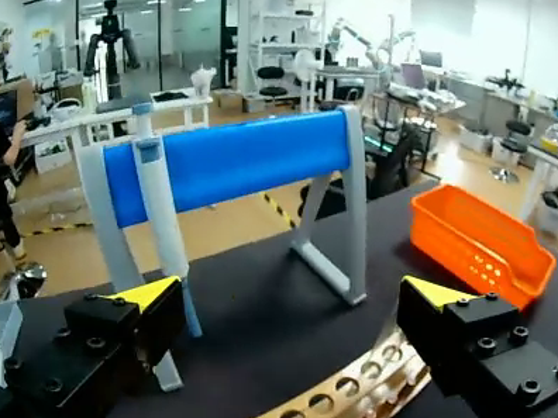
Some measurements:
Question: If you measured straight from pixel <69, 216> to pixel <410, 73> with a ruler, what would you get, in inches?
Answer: 110.2 inches

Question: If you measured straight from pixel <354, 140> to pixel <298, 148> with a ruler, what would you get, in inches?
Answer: 3.0 inches

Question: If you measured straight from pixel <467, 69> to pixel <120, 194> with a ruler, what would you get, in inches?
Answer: 230.8 inches

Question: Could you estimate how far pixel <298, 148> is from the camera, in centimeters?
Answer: 30.6 centimeters

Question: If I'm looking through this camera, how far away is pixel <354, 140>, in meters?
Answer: 0.335 meters

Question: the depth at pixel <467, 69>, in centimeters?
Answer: 420.3 centimeters

